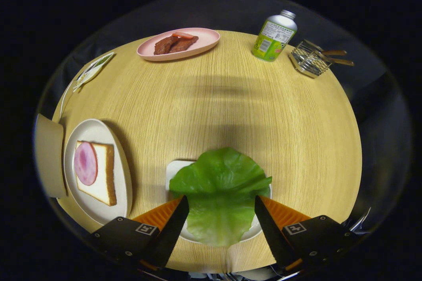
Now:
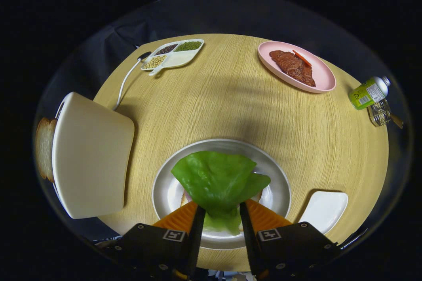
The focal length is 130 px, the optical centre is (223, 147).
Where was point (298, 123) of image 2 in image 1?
[152, 91]
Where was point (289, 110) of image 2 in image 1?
[147, 83]
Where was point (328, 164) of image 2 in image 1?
[195, 124]
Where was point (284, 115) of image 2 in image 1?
[140, 89]
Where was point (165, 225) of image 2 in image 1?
on the gripper
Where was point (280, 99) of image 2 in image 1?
[142, 77]
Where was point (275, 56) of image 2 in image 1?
[156, 44]
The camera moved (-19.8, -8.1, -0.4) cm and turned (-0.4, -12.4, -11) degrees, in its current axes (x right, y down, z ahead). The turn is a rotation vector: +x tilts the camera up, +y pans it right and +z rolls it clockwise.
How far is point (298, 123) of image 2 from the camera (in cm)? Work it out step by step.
Match in image 1: (152, 91)
Lens distortion: too large to triangulate
Depth ≈ 20.9 cm
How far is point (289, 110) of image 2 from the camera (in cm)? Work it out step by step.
Match in image 1: (147, 83)
Lens distortion: too large to triangulate
Depth ≈ 21.4 cm
